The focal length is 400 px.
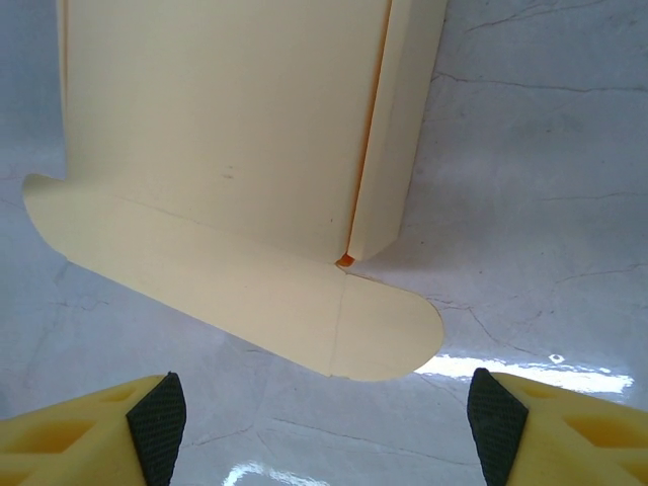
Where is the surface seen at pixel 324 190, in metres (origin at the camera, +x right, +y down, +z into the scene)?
(0.002, -0.017, 0.123)

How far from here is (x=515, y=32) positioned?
0.127m

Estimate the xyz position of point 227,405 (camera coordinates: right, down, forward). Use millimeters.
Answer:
(-53, 93, 228)

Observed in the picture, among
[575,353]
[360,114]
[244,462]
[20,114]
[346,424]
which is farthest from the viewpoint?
[20,114]

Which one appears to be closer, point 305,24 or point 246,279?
point 305,24

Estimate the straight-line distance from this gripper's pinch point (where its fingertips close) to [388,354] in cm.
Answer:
3.8

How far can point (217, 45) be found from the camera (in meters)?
0.132

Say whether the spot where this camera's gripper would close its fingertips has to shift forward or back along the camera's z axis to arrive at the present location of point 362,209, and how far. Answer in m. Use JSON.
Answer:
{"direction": "forward", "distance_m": 0.029}

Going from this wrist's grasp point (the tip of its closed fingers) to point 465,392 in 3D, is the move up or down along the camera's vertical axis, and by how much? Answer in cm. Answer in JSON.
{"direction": "down", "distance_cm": 2.5}

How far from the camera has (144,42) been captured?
146mm

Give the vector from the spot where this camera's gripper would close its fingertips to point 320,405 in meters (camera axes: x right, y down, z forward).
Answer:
(-0.001, 0.045, 0.103)

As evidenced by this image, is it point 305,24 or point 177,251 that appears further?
point 177,251

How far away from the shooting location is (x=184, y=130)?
0.471 ft

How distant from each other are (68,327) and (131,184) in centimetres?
19.2

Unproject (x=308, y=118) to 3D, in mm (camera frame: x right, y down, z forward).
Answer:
(-3, -38, 121)

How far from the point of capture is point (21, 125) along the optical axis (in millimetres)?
270

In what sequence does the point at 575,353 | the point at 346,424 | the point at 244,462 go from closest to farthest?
1. the point at 575,353
2. the point at 346,424
3. the point at 244,462

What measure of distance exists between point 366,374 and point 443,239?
0.059m

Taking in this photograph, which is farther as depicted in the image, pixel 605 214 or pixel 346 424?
pixel 346 424

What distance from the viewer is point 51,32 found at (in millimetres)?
236

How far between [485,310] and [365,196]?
69mm

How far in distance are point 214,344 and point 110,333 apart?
3.75 inches

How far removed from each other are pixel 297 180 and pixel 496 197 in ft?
0.232

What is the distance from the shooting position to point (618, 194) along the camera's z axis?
0.404 ft

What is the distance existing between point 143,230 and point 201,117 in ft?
0.183

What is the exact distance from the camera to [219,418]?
23.4cm

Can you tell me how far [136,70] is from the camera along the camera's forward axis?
0.150 metres
